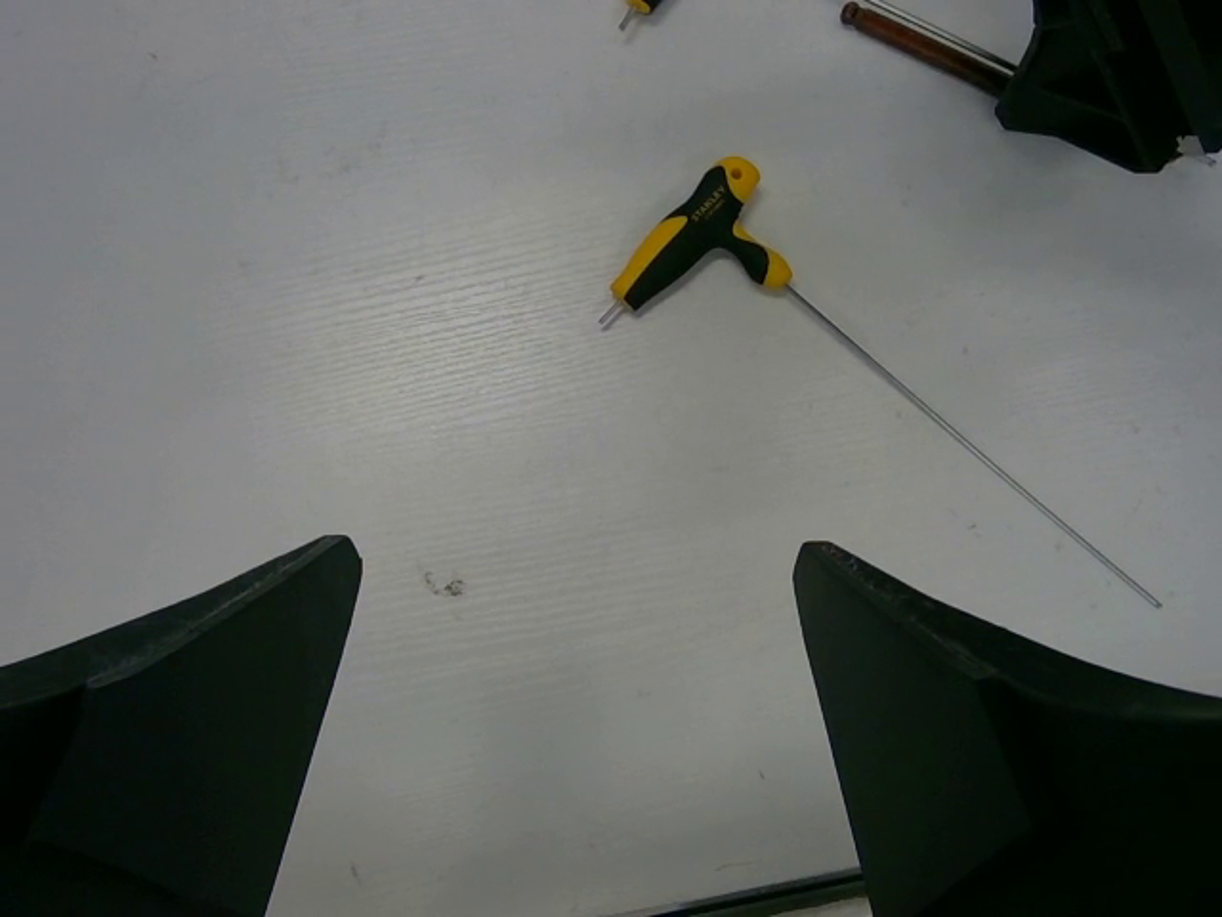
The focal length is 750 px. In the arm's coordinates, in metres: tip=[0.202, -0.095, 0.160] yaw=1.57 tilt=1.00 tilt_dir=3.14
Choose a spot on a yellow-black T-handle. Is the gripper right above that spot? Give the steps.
Yellow-black T-handle: at (707, 224)
Where the gripper would land: (588, 557)
Error right in the picture ≈ 0.048 m
Error up in the picture ≈ 0.133 m
Picture right, in the arm's axes = (cos(yaw), sin(yaw)) = (cos(1.57), sin(1.57)) = (0.001, 1.000)
Picture up, in the arm's axes = (-sin(yaw), cos(yaw)) = (-1.000, 0.001)
Move = error right · picture right + error up · picture up = 0.048 · (0.001, 1.000) + 0.133 · (-1.000, 0.001) = (-0.133, 0.048) m
Target = tip + move = (0.202, -0.095) + (-0.133, 0.048) = (0.069, -0.047) m
Length of the move = √((-0.133)² + 0.048²) = 0.141 m
Lined up (within 0.02 m)? 0.141 ≥ 0.02, so no
